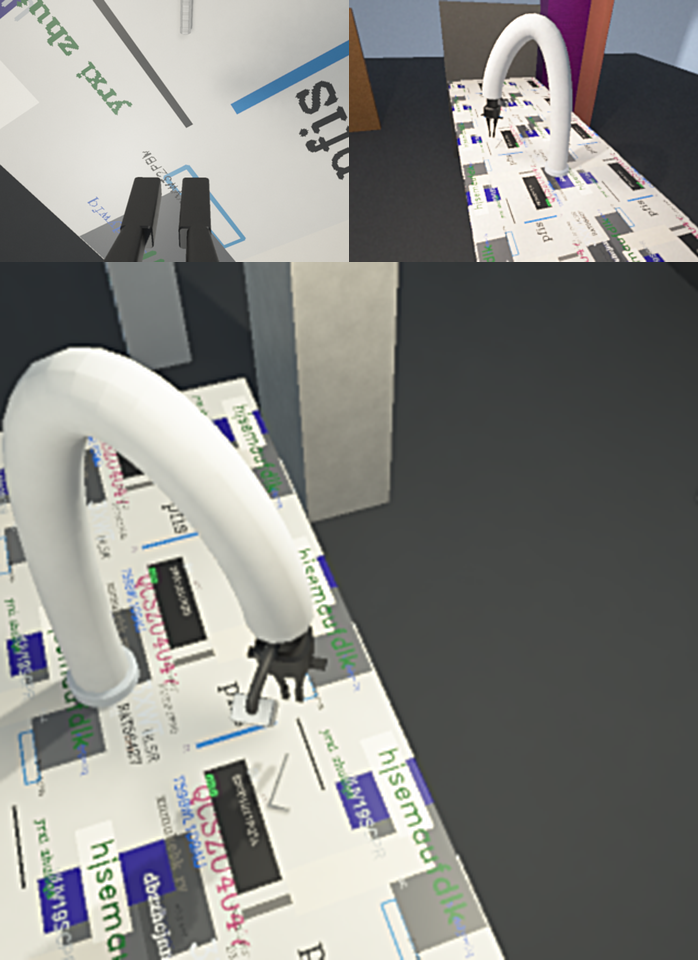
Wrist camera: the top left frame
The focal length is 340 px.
Is the camera closer to point (53, 82) than to point (39, 258)?
A) No B) Yes
=> B
how far is point (53, 82) from point (55, 255) in real life
A) 123.8 cm B) 59.4 cm
=> A
Work out how far point (37, 113) is from the camera's viewpoint.
A) 20.0 cm B) 11.1 cm
=> A
What is the distance between the camera and point (163, 246)?
A) 13.5 cm B) 7.3 cm C) 24.9 cm
=> C
which one is more distant point (314, 255) or point (230, 41)
A) point (314, 255) B) point (230, 41)
=> A
Estimate how far point (314, 255) lies from point (37, 113) in the physical scene.
A) 21.1 cm B) 37.0 cm
=> A
I need to know if point (55, 255) is closer than 230 cm to the camera.
A) No B) Yes
=> B
